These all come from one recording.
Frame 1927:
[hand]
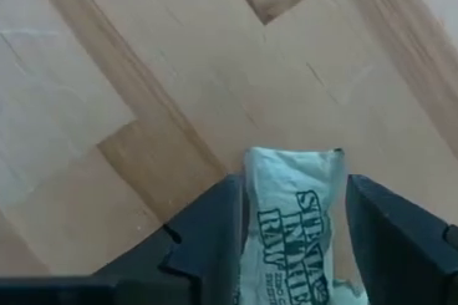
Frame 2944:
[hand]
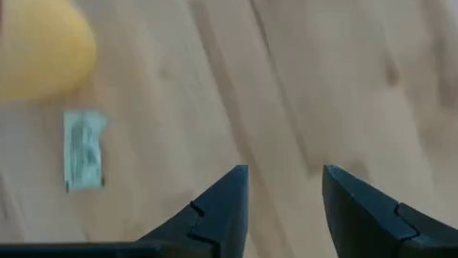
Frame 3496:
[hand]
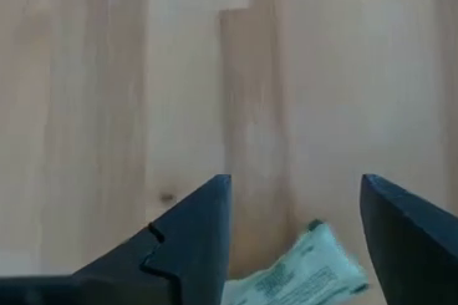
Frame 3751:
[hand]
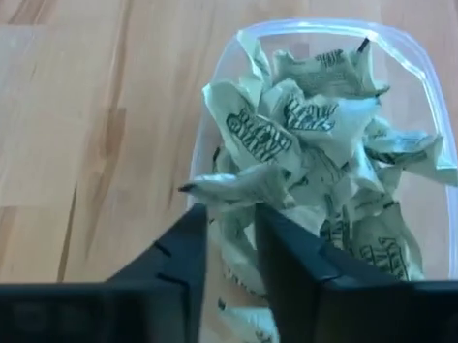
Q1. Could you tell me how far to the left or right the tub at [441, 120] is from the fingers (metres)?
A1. right by 0.117

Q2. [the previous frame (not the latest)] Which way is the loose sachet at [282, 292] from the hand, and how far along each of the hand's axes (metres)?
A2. left by 0.005; down by 0.047; forward by 0.015

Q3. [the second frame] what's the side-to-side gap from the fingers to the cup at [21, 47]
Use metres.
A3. left by 0.124

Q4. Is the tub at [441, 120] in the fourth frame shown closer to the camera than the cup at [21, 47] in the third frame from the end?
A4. No

